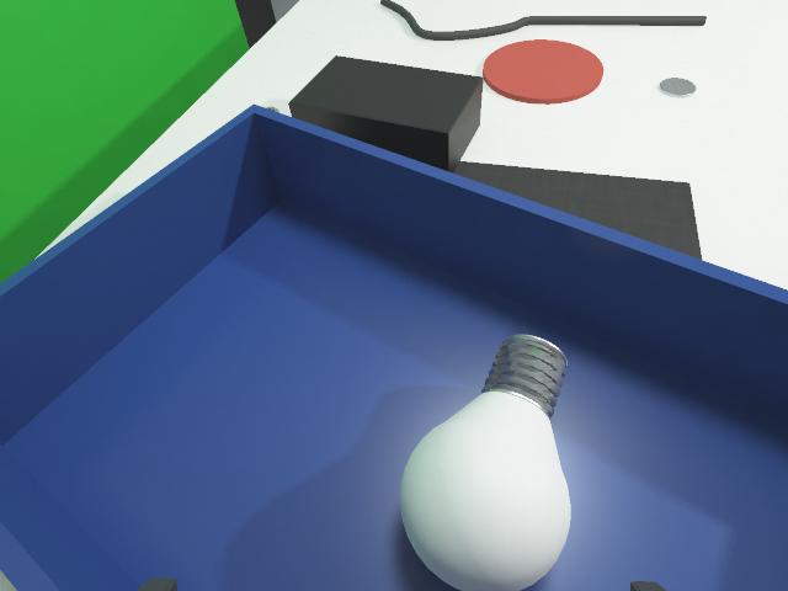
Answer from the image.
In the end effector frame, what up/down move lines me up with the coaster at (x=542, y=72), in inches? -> 7 inches up
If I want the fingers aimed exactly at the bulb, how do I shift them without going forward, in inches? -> 1 inch right, 0 inches up
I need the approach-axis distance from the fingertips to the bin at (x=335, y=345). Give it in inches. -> 5 inches
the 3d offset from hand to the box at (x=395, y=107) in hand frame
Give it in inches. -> 0 inches left, 6 inches up, 8 inches forward
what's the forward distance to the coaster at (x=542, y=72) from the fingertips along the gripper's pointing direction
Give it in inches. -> 11 inches
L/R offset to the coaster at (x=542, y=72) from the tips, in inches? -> 4 inches right
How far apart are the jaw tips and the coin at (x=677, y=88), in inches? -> 14 inches
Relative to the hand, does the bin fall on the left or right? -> Left
